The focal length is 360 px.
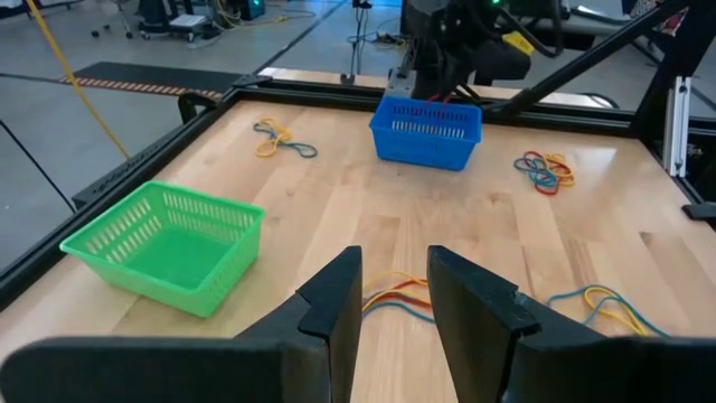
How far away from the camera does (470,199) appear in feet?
1.553

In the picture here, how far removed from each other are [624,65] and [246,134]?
433.9cm

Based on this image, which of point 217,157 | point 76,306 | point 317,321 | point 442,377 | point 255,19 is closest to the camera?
point 317,321

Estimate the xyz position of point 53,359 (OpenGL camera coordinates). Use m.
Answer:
(-0.030, -0.015, -0.035)

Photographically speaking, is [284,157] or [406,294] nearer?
[406,294]

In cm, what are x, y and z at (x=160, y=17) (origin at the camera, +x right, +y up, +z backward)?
(-237.7, 222.9, -425.1)

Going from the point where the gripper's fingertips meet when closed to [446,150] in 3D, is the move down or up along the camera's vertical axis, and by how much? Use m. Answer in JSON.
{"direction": "up", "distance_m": 0.095}

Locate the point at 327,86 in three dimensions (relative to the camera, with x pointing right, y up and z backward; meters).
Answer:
(-0.067, 0.236, -0.720)

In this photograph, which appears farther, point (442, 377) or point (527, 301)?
point (442, 377)

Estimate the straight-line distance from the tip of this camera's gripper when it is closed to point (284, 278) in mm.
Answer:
281

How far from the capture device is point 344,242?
0.410 metres

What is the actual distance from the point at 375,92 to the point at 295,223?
0.375 meters

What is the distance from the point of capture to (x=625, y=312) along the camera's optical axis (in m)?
0.340

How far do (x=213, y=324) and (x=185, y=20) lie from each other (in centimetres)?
501.7

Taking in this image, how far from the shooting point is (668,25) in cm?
54.3

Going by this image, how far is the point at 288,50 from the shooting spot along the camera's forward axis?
147.39 inches

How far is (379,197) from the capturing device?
1.561 ft

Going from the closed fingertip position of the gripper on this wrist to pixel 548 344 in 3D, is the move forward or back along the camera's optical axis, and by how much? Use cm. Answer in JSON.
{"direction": "back", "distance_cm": 5.6}

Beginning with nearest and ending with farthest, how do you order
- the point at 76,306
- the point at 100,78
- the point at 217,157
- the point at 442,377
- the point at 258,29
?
the point at 442,377 < the point at 76,306 < the point at 217,157 < the point at 100,78 < the point at 258,29

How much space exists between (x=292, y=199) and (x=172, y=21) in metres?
4.878

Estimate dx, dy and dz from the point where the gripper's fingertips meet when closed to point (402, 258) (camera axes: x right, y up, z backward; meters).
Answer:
(0.034, -0.038, -0.283)

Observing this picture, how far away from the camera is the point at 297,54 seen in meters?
3.664

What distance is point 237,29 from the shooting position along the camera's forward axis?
14.833 ft

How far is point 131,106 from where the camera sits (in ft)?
9.190

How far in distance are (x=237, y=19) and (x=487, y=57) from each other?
5223mm

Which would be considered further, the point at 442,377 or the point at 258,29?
the point at 258,29

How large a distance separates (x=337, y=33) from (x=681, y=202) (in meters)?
4.425
